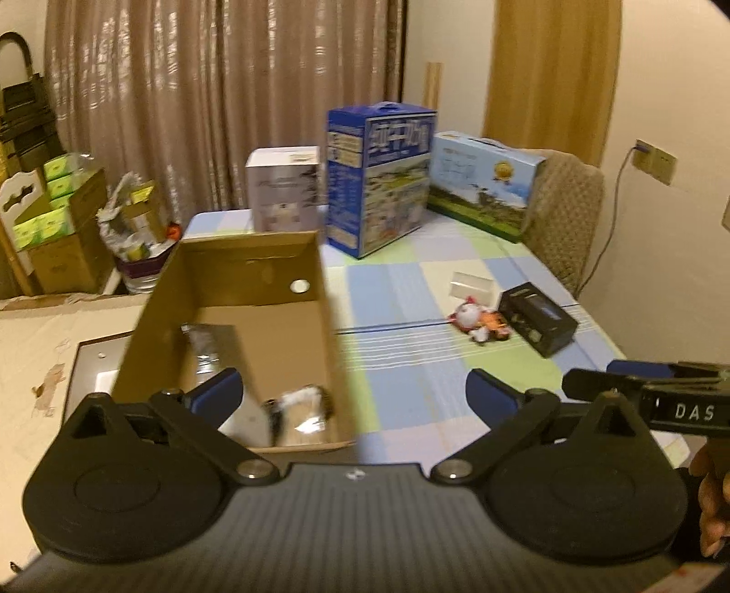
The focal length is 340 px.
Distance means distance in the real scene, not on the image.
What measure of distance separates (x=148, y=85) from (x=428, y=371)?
1722mm

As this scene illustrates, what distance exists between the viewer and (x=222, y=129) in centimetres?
140.9

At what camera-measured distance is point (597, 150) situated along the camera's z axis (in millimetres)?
863

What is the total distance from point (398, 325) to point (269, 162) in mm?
375

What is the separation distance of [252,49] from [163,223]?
897mm

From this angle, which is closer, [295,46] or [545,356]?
[545,356]

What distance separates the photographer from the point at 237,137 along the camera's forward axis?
4.730 ft

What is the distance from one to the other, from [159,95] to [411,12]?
1222mm

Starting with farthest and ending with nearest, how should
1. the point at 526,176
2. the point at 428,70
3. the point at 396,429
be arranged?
the point at 428,70 > the point at 526,176 > the point at 396,429

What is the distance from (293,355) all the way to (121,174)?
163.6 centimetres

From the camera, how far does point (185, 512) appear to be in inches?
1.71

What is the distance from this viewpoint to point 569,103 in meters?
0.76

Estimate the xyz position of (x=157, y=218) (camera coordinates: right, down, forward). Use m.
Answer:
(-0.719, -0.251, 1.071)

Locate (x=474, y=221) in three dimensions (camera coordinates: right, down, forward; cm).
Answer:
(29.6, -16.4, 79.6)

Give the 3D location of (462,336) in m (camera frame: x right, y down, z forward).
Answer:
(0.167, 0.076, 0.507)

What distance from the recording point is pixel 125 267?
3.423 feet

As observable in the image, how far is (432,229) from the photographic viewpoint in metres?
0.79

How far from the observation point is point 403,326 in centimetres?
52.4

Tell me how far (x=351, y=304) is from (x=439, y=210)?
1.421ft

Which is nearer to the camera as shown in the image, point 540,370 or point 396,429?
point 396,429

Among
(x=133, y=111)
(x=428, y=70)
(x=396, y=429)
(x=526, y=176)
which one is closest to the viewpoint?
(x=396, y=429)

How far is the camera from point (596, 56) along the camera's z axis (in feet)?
2.16

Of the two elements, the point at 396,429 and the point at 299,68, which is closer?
the point at 396,429
